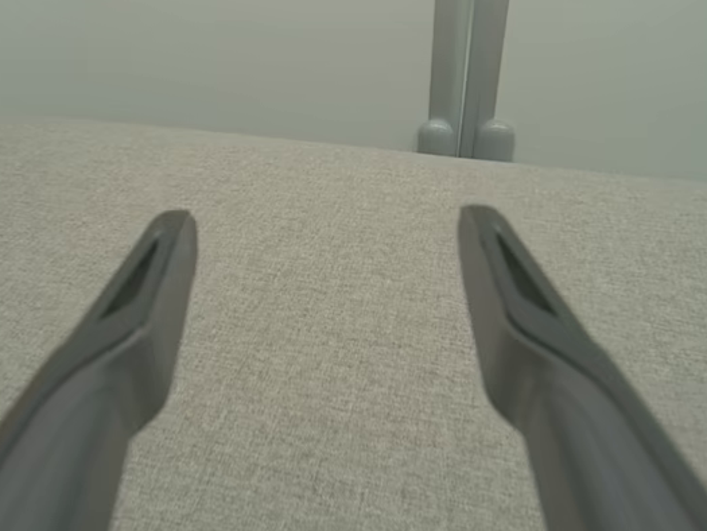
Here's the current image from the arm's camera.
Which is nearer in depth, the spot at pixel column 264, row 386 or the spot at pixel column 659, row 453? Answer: spot at pixel column 659, row 453
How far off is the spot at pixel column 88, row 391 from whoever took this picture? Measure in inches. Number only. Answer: 3
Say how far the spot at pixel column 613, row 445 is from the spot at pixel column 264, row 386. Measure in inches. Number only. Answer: 7
